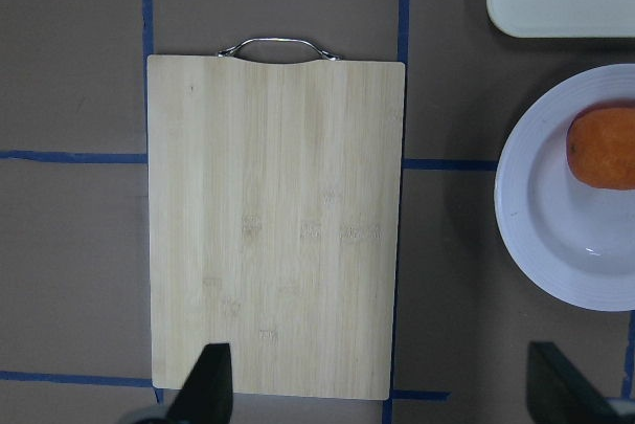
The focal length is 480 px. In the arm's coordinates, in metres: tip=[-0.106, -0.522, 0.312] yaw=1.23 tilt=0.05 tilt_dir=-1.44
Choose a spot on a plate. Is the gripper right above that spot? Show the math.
Plate: at (591, 244)
Going straight down, the gripper lands at: (365, 199)
Gap right in the image ≈ 0.215 m
Gap up in the image ≈ -0.044 m
Image right, in the arm's axes = (cos(yaw), sin(yaw)) = (cos(1.23), sin(1.23)) = (0.334, 0.942)
Image up, in the arm's axes = (-sin(yaw), cos(yaw)) = (-0.942, 0.334)
Move = gap right × image right + gap up × image up = 0.215 × (0.334, 0.942) + (-0.044) × (-0.942, 0.334) = (0.113, 0.188) m
New position = tip + move = (-0.106, -0.522) + (0.113, 0.188) = (0.007, -0.334) m
Distance to move = √(0.113² + 0.188²) = 0.219 m
Lined up (within 0.02 m)? 0.219 ≥ 0.02, so no
